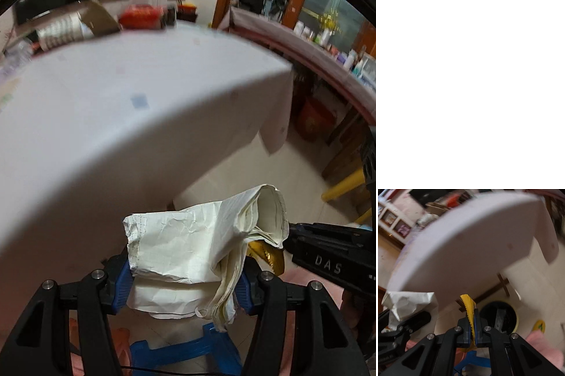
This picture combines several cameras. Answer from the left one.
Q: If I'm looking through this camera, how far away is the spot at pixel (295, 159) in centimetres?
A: 105.1
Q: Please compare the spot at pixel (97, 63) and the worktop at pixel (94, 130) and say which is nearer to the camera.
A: worktop at pixel (94, 130)
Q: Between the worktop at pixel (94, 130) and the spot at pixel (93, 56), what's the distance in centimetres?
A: 14.8
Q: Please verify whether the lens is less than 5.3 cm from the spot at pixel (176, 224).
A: no
